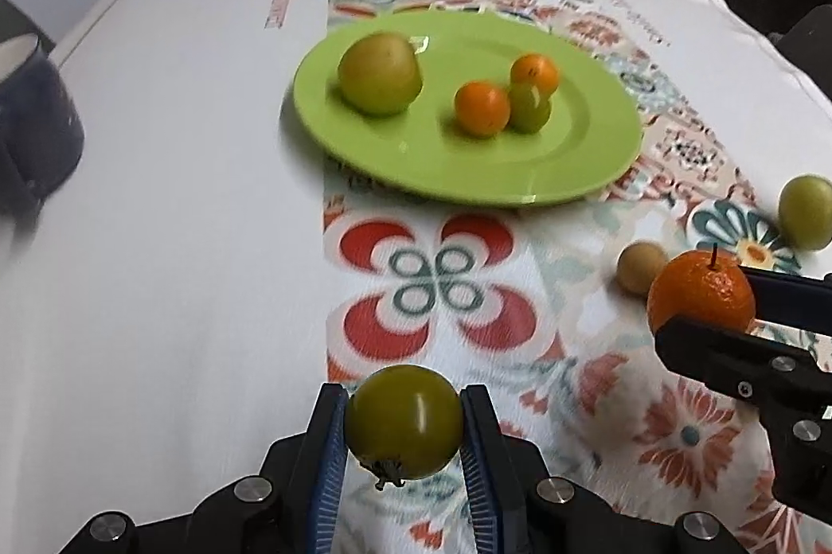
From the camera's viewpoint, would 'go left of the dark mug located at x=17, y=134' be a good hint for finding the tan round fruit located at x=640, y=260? no
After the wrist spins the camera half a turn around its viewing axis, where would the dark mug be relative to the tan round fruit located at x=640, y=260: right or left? right
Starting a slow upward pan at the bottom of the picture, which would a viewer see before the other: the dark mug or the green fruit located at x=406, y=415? the green fruit
